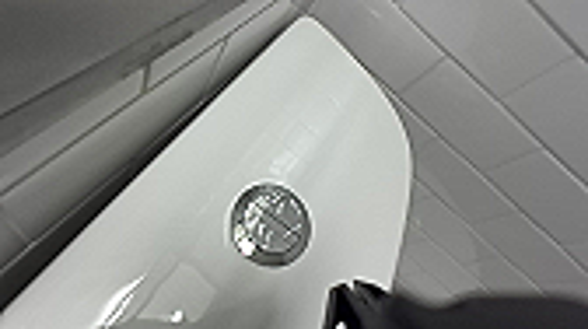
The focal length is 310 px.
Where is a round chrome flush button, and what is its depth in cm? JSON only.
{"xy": [271, 225], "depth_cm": 22.1}
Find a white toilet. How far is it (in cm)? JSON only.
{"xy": [201, 253], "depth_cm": 19.3}
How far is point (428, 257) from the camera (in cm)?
58.7
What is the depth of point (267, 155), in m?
0.24
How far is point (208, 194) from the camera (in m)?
0.21
